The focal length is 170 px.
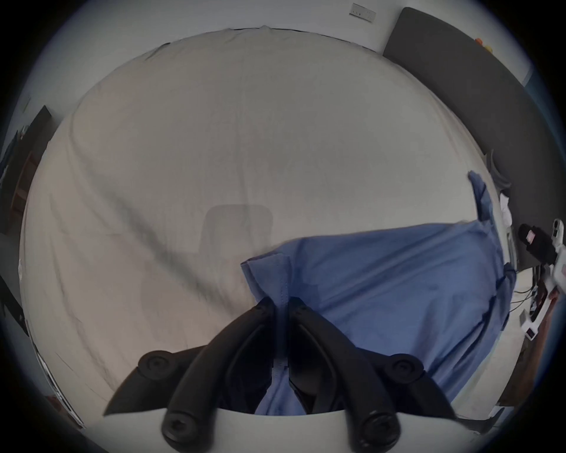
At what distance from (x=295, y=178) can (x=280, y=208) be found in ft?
0.102

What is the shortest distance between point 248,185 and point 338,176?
8.1 centimetres

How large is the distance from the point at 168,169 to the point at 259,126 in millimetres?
99

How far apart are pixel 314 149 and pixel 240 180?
7.8cm

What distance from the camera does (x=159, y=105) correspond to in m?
0.155

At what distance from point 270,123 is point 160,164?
120mm

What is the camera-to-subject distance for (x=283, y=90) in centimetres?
18.4

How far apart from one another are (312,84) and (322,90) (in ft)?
0.074

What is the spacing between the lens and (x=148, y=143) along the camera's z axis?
0.436 feet

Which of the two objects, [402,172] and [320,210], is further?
[402,172]

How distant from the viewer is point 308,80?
206mm

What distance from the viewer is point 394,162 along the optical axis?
0.164 metres

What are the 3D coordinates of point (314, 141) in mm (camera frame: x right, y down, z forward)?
(32, -87, 154)

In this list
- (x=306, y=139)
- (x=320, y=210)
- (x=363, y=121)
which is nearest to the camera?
(x=320, y=210)

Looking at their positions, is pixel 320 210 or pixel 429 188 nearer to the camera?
pixel 320 210

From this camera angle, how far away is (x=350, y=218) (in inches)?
5.18

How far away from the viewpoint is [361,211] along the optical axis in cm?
13.5

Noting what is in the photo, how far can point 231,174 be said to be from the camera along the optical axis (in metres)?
0.131

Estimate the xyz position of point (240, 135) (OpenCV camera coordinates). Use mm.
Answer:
(-42, -91, 146)

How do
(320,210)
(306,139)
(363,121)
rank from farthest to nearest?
(363,121), (306,139), (320,210)

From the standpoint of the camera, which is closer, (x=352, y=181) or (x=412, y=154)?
(x=352, y=181)

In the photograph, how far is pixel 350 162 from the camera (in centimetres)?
15.1

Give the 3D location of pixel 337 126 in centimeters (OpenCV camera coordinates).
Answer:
(6.3, -11.8, 16.8)
